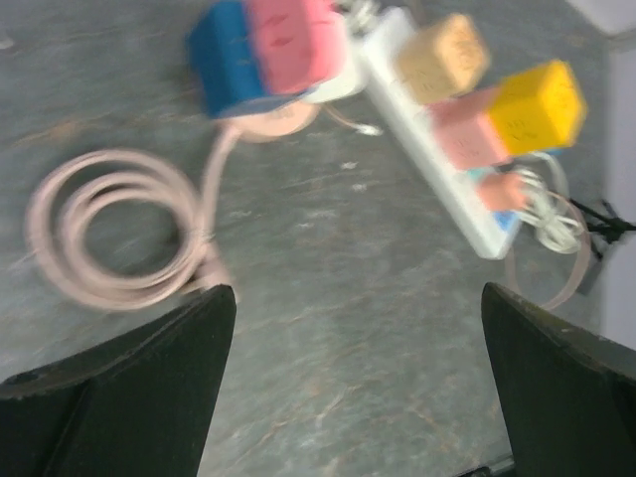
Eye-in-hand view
Need depth of the point at 470,132 from the camera. around 0.411 m
Estimate the real-world distance between the point at 470,132 and the point at 489,103. around 0.032 m
Judging by depth only, is the point at 497,363 nearer to the viewer than the point at 516,238? Reply YES or NO. YES
